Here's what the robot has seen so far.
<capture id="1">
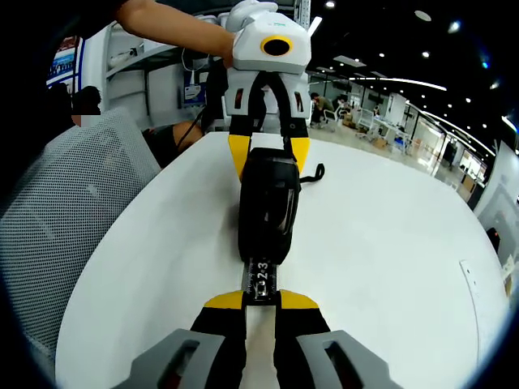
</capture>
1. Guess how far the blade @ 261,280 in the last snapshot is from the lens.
12.7 cm, roughly.
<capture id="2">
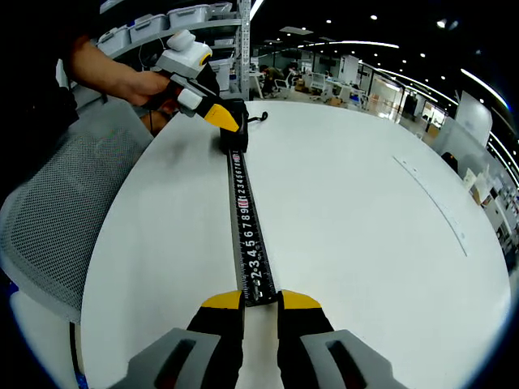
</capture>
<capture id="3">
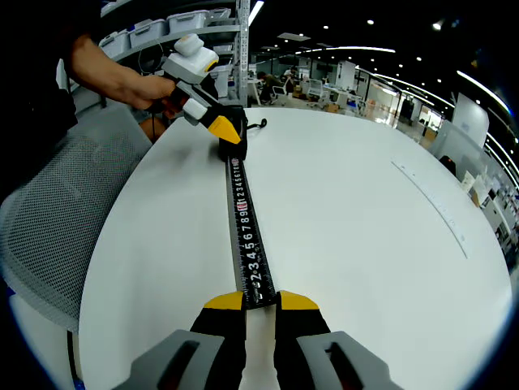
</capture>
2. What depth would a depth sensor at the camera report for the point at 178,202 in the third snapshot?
Approximately 20.1 cm.
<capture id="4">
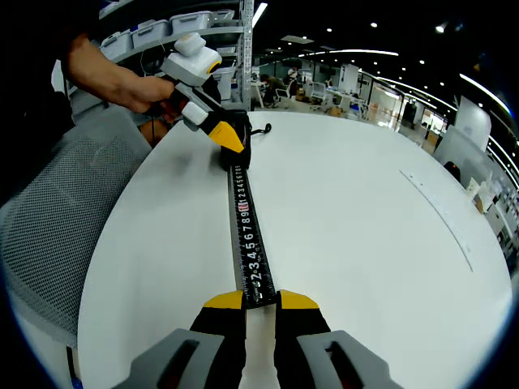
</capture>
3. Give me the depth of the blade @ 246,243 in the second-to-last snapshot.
Close to 14.8 cm.
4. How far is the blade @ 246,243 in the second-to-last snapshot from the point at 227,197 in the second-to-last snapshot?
Best guess: 7.8 cm.
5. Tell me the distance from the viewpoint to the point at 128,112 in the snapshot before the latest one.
Roughly 28.0 cm.
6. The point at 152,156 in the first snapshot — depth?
The camera is 28.6 cm from the point at 152,156 in the first snapshot.
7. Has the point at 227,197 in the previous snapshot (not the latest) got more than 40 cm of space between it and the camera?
No
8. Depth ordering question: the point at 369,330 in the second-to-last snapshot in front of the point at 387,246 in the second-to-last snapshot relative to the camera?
Yes
